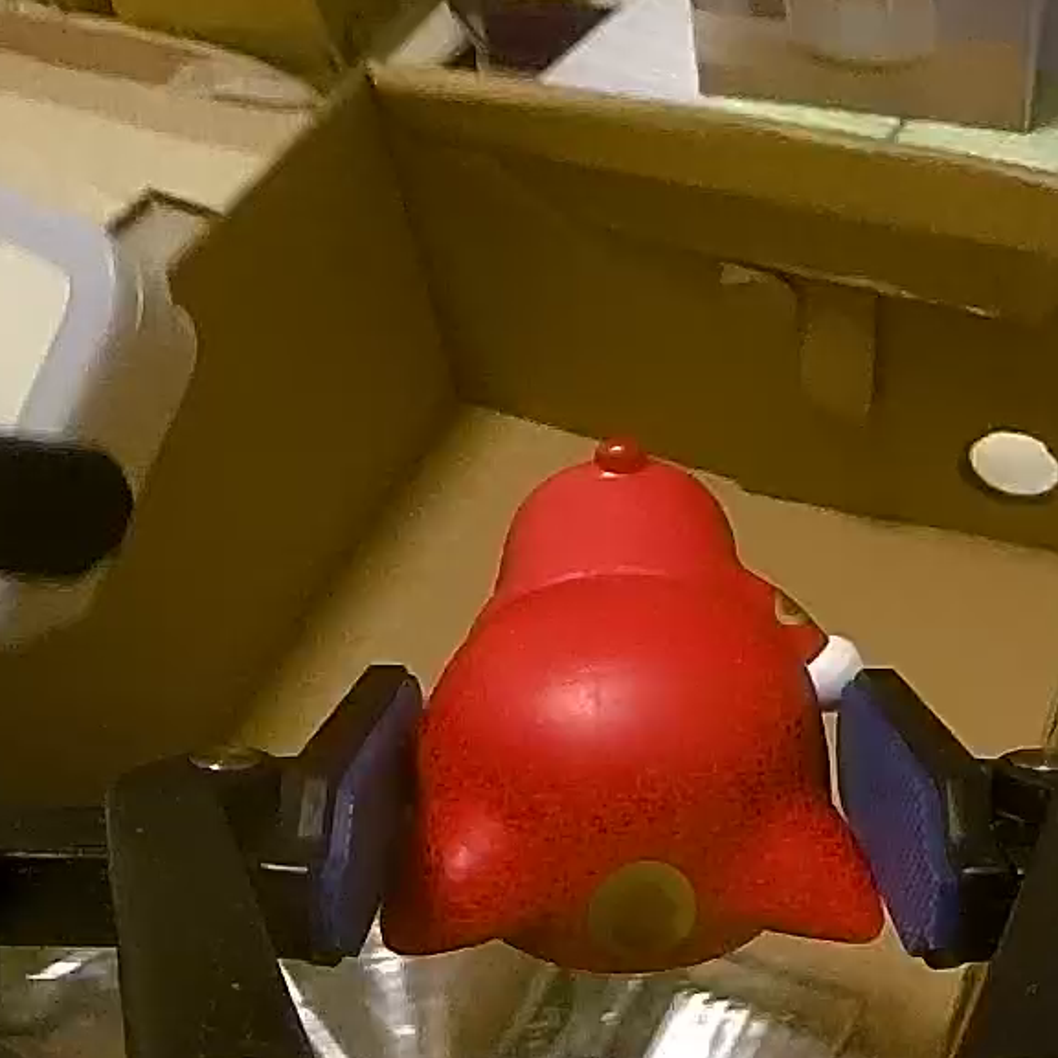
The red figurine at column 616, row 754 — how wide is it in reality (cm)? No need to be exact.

4 cm.

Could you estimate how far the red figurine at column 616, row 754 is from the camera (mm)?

117 mm.

